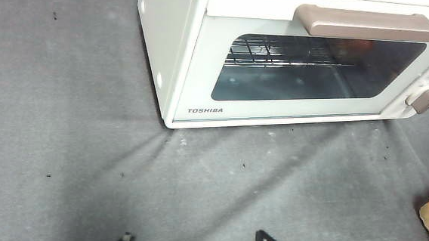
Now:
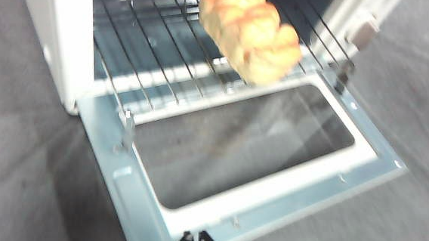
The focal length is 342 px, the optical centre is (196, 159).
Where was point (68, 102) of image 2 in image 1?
[168, 118]
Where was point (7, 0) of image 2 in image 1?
[126, 30]
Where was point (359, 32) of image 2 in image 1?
[420, 98]
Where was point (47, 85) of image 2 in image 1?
[148, 102]
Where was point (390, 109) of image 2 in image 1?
out of view
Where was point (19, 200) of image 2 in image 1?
[117, 187]
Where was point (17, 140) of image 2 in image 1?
[121, 141]
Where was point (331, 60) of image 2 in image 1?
[390, 117]
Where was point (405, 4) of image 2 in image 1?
out of view
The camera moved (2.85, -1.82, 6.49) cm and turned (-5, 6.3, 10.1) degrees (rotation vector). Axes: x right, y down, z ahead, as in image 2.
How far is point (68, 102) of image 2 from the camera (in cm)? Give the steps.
Same point in image 1: (168, 118)
Lens distortion: small
Without the rotation = (168, 118) rotated by (5, -6.3, -10.1) degrees = (119, 96)
Parallax in x = 119 - 68 = 51 px
Pixels from centre = 119 - 196 = -77 px
Depth = (focal length · move right - pixels from centre · move ahead) / parallax = (342 · 2.85 - (-77) · 6.49) / 51 = (974.7 - (-499.73)) / 51 = 1474.43 / 51 = 28.9 cm
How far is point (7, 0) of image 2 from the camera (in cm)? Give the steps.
Same point in image 1: (126, 30)
Lens distortion: small
Without the rotation = (126, 30) rotated by (5, -6.3, -10.1) degrees = (56, 9)
Parallax in x = 56 - 7 = 49 px
Pixels from centre = 56 - 196 = -140 px
Depth = (focal length · move right - pixels from centre · move ahead) / parallax = (342 · 2.85 - (-140) · 6.49) / 49 = (974.7 - (-908.6)) / 49 = 1883.3 / 49 = 38.4 cm
